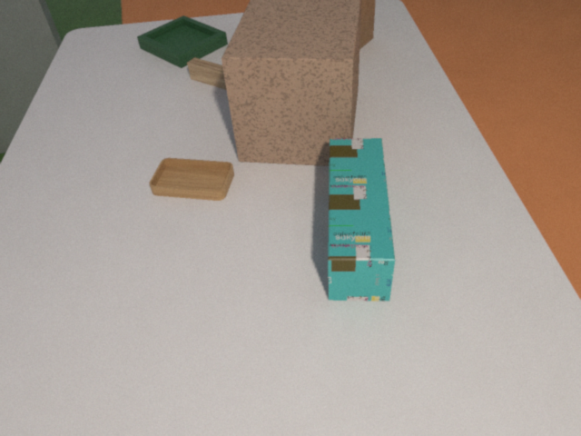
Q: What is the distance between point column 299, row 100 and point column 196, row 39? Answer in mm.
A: 272
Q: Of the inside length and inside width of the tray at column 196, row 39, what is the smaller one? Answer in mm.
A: 57
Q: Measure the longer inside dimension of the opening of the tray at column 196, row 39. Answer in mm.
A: 66
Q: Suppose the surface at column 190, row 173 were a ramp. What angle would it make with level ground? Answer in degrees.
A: 0
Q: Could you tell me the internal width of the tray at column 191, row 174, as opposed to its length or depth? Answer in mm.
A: 35
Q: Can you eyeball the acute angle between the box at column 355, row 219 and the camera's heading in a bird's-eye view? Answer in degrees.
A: 7
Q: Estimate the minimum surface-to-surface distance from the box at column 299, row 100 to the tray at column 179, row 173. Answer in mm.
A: 13
